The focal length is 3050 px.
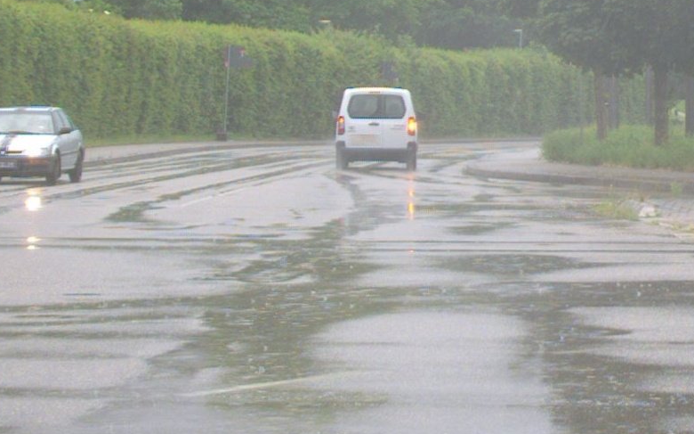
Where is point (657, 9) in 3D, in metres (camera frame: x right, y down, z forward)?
(6.46, -4.26, 62.99)

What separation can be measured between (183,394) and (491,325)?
5075 mm

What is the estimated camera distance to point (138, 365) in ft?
53.6

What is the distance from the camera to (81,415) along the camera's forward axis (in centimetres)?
1389

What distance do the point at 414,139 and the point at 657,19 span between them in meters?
6.57

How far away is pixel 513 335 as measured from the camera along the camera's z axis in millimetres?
18494

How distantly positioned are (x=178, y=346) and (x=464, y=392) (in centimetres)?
310

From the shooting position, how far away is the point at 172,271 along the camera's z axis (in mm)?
24618

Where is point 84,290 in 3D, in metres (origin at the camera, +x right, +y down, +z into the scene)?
(-1.90, 0.53, 22.42)

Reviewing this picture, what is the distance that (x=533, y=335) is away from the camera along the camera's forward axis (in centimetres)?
1855

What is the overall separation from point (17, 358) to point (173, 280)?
657 cm

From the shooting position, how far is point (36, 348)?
1744cm

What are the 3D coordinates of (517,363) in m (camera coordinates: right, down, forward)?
(0.93, 0.79, 16.66)

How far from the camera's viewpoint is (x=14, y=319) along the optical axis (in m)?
19.5

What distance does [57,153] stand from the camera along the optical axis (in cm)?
5370

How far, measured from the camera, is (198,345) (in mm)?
17673

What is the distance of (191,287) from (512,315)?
11.5 feet

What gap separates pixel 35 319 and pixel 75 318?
26 cm
